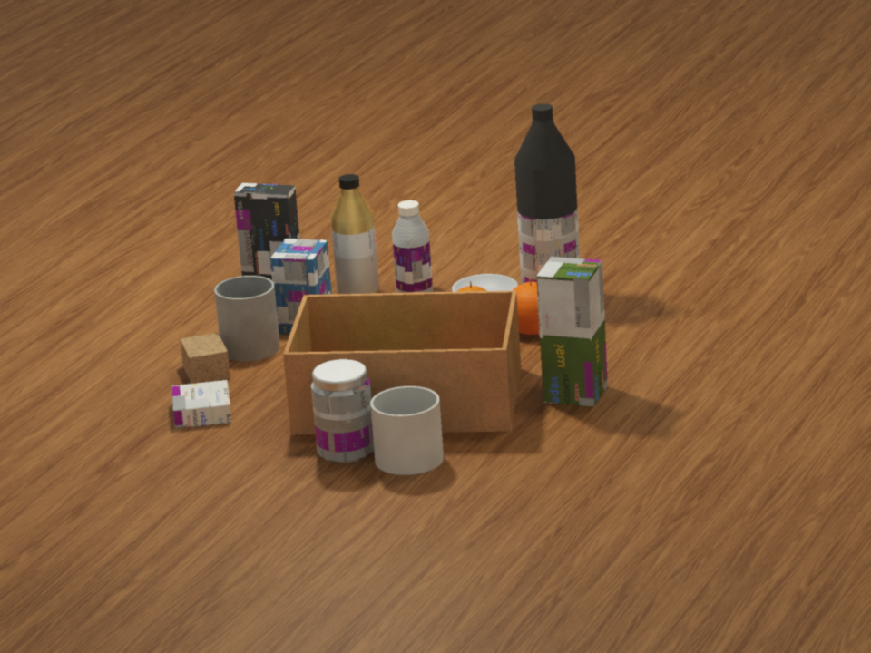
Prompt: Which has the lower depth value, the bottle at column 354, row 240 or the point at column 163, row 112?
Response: The bottle at column 354, row 240

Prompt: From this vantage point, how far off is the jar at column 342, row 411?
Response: 3.66 m

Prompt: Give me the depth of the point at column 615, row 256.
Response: 4.29 m

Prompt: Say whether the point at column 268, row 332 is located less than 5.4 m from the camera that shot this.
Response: Yes

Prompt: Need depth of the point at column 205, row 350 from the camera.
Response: 3.95 m

